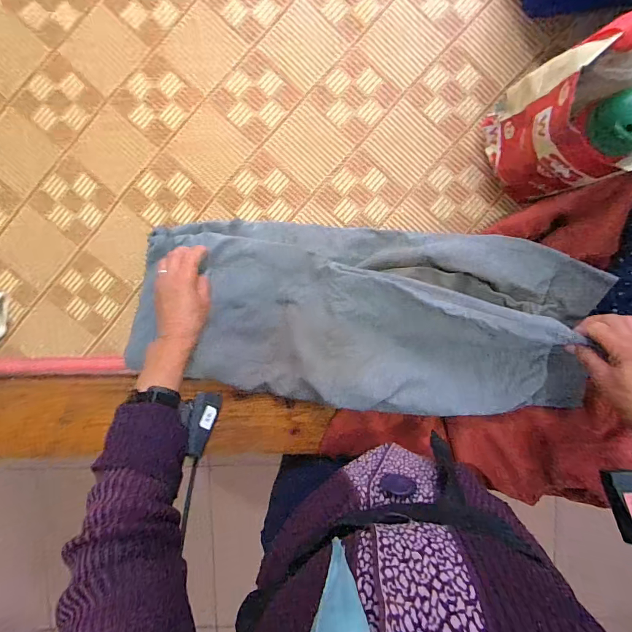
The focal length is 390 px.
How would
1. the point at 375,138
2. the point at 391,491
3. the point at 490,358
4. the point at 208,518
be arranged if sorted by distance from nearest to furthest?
the point at 391,491 < the point at 490,358 < the point at 375,138 < the point at 208,518

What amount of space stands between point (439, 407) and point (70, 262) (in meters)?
0.601

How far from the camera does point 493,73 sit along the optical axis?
58.3 cm

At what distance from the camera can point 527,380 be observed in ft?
1.718

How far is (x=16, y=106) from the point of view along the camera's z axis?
0.578 m

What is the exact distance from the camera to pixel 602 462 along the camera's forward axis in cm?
50.9

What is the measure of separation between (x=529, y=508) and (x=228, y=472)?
1.071 meters

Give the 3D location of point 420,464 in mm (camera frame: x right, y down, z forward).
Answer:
(124, 175, 456)

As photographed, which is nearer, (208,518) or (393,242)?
(393,242)

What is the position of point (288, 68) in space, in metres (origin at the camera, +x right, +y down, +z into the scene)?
(-0.041, -0.372, 0.582)

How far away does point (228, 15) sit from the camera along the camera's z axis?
571mm

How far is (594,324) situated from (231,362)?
1.541 feet

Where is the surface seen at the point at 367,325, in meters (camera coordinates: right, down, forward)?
(0.074, 0.014, 0.554)

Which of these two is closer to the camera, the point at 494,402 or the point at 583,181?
the point at 583,181

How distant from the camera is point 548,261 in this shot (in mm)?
493

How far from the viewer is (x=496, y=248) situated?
0.511 metres

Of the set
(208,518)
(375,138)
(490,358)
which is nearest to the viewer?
(490,358)

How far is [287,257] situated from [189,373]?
223 millimetres

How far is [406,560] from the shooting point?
0.263 m

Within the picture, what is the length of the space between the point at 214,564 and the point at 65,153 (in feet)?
4.336

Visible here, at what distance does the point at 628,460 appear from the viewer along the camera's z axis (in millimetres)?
490

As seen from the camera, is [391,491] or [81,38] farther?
[81,38]

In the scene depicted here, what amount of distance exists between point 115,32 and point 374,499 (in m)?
0.725
